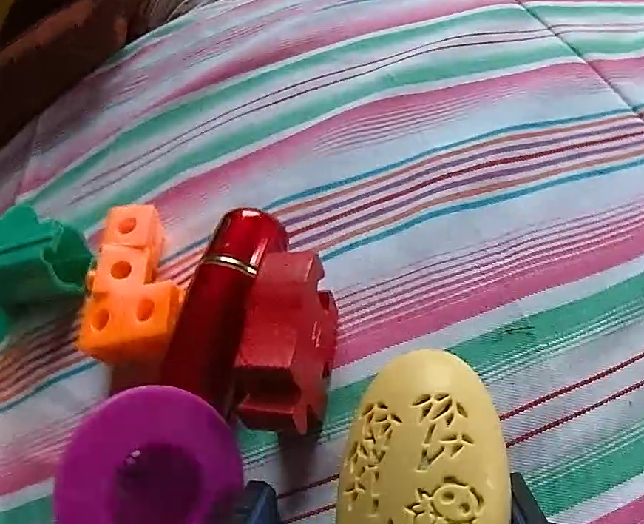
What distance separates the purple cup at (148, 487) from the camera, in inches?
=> Approx. 3.7 inches
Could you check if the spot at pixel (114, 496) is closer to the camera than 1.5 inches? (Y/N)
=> N
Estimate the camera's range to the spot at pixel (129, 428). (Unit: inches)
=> Approx. 3.7 inches
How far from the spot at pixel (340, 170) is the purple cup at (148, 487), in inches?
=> Approx. 5.1 inches
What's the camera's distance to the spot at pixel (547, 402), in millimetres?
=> Approx. 110 millimetres
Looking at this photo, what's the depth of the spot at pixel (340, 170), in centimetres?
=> Approx. 17.7 centimetres
